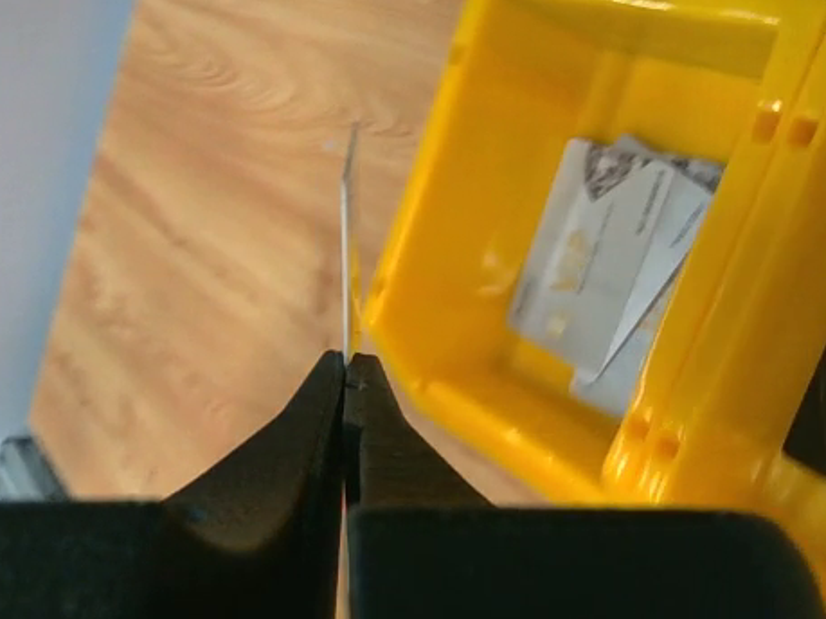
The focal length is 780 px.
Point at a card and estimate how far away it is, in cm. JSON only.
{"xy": [610, 191], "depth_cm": 30.0}
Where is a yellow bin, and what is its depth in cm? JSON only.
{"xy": [600, 53], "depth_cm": 30.2}
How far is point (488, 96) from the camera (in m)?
0.28
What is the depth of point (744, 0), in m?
0.20
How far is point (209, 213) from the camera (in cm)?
51.8
